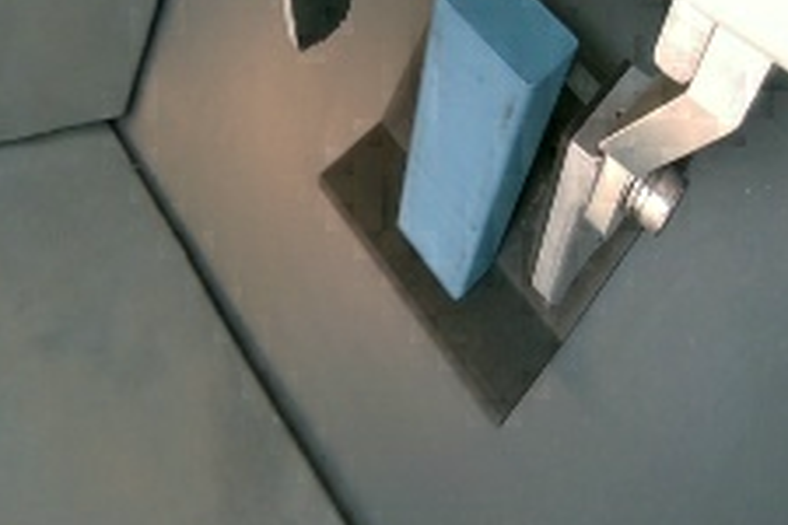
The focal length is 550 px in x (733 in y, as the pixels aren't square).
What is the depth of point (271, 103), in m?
0.324
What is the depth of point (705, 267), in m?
0.213
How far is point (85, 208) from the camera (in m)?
0.379
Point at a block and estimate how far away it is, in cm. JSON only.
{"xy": [499, 61], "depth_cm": 16.1}
